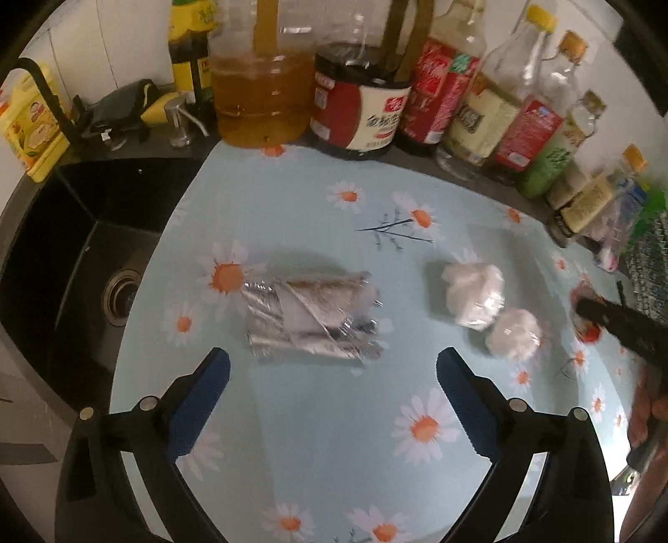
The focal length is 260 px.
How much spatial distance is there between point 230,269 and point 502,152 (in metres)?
0.335

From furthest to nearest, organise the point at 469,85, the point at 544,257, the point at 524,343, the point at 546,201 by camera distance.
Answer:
the point at 546,201
the point at 544,257
the point at 469,85
the point at 524,343

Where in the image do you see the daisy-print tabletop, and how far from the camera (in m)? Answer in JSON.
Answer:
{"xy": [334, 439], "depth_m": 0.158}

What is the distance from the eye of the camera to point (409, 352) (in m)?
0.190

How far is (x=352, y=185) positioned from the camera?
0.811 ft

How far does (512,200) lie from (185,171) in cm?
43.0

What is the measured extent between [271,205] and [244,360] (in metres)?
0.138

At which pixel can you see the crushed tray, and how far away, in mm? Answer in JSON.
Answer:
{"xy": [311, 320], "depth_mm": 135}

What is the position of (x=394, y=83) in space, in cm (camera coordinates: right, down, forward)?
(5.3, -17.4, 17.7)

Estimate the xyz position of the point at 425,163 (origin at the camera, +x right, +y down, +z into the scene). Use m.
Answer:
(0.110, -0.141, 0.279)

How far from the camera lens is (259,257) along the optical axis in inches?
8.06

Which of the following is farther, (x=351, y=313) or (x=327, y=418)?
(x=327, y=418)

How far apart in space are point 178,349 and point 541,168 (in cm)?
45.7

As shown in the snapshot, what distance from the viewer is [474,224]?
251 millimetres

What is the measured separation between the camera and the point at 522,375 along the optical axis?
0.624 feet

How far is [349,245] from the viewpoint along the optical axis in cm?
22.0

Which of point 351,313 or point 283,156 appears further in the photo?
point 283,156

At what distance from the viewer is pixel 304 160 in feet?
0.835

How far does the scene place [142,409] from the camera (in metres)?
0.058
